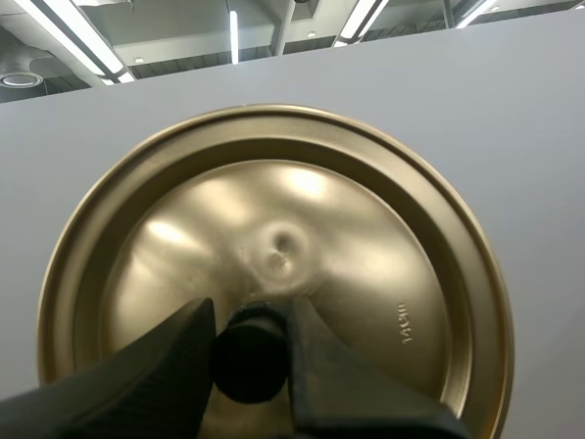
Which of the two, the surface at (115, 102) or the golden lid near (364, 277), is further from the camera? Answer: the surface at (115, 102)
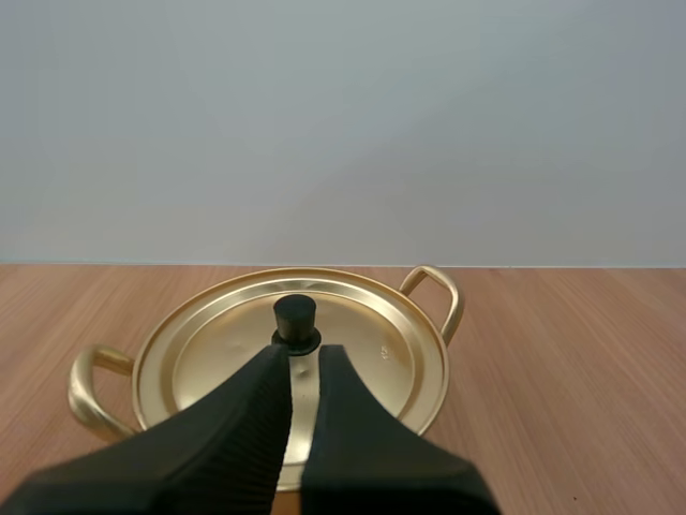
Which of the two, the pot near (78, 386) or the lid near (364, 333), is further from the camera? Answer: the lid
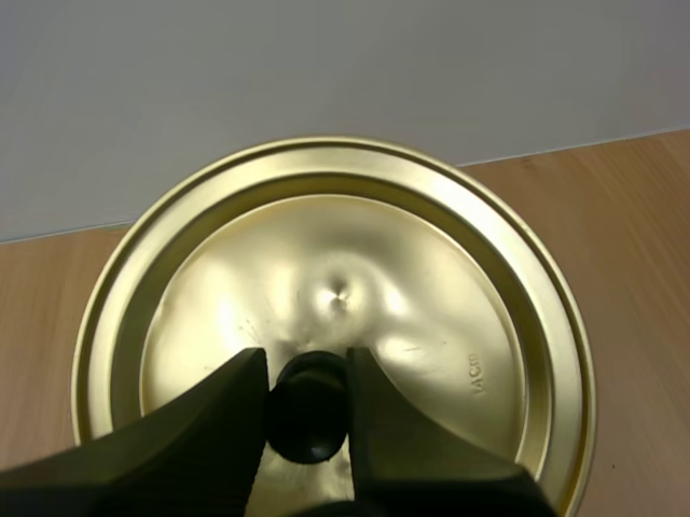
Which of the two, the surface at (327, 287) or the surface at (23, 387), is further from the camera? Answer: the surface at (23, 387)
